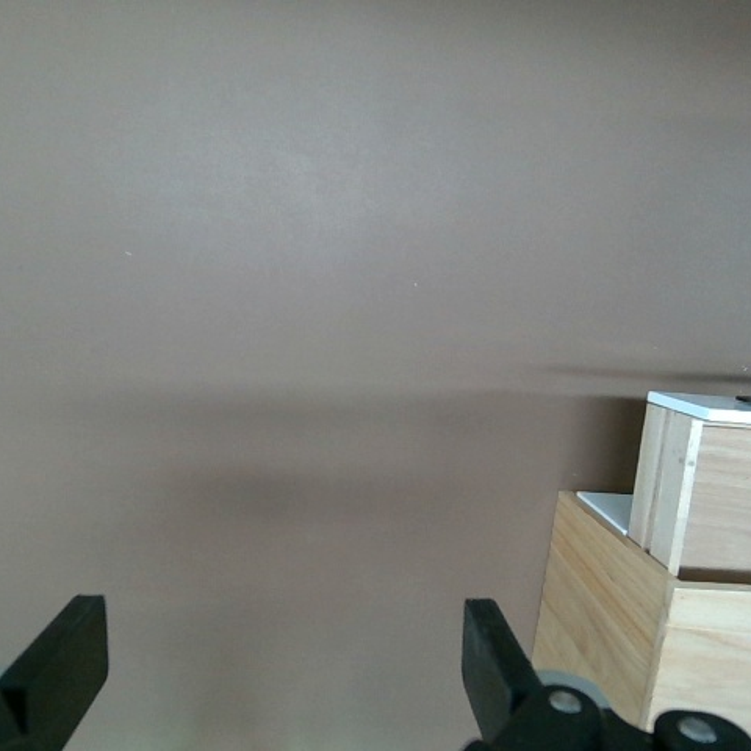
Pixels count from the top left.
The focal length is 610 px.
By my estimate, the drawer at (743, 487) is 46.0 cm from the camera.
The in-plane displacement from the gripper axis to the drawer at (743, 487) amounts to 33.0 cm to the right and 4.4 cm down.
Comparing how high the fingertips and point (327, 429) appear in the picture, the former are lower.
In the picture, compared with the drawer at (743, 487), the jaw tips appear lower.
